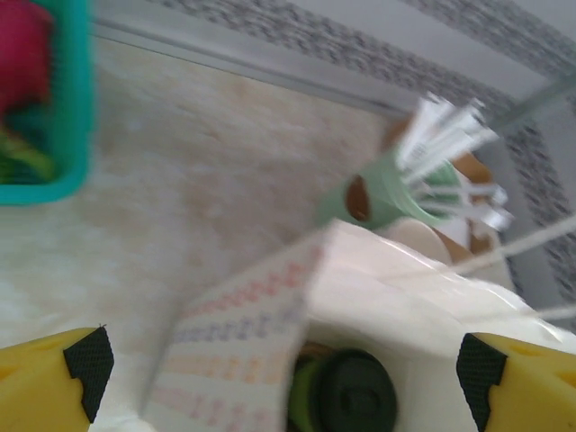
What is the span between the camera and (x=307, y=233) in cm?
48.7

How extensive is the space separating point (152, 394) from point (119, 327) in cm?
7.1

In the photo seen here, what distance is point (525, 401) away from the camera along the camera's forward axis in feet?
0.232

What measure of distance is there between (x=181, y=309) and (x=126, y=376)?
0.079 m

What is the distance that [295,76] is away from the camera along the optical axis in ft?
1.947

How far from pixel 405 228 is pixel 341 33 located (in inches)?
13.28

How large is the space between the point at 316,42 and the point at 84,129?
386 mm

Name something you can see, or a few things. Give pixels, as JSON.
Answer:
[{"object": "takeout coffee", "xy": [352, 394]}, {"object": "paper bag", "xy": [404, 297]}]

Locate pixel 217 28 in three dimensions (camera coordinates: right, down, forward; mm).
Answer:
(-91, -267, 492)

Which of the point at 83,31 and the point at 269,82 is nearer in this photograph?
the point at 83,31

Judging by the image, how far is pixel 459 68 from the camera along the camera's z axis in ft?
2.075

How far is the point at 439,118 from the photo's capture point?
0.394m

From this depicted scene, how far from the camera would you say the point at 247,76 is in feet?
1.758

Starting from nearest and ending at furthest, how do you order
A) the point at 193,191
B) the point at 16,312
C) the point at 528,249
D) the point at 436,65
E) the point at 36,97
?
the point at 16,312 < the point at 36,97 < the point at 193,191 < the point at 436,65 < the point at 528,249

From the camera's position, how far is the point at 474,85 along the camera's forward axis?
68.3 centimetres

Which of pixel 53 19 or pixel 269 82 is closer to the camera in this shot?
pixel 53 19

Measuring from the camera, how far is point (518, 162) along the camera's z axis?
0.768m

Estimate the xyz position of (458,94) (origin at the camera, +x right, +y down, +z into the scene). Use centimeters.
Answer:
(35.3, -25.0, 70.2)
